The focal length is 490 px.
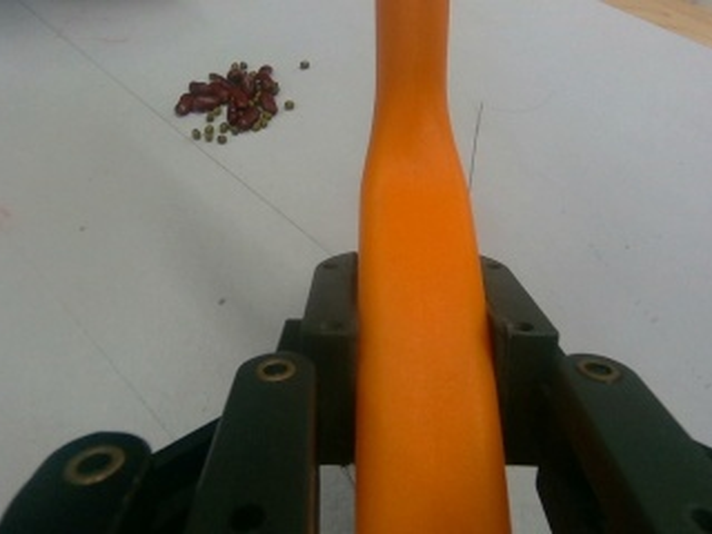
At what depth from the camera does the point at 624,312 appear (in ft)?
0.649

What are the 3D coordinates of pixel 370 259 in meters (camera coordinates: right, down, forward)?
(0.003, -0.002, 0.094)

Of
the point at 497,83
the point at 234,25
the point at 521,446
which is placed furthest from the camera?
the point at 234,25

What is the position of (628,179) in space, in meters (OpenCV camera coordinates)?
(0.138, -0.045, 0.242)

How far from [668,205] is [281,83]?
21.4cm

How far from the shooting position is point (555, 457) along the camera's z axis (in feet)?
0.235

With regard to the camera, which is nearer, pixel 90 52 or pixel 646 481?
pixel 646 481

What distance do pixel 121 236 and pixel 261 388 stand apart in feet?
0.566

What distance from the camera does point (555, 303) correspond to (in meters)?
0.199

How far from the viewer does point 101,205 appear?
221 mm

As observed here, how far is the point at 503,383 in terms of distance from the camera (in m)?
0.078

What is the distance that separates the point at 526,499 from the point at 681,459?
12.4 centimetres

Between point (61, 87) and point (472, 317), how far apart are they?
0.919ft

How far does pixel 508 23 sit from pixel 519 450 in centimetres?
32.2

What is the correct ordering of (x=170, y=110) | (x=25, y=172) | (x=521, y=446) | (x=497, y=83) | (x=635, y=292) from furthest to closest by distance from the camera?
(x=497, y=83) → (x=170, y=110) → (x=25, y=172) → (x=635, y=292) → (x=521, y=446)

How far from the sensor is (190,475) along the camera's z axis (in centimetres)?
6.6

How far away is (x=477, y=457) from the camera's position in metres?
0.070

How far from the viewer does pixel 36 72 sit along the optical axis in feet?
0.899

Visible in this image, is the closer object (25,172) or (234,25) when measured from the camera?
(25,172)

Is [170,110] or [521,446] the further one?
[170,110]

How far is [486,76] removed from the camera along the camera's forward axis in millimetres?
288

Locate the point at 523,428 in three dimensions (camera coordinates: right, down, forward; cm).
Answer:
(2.8, 2.6, 7.9)

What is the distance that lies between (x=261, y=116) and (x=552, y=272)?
6.54 inches
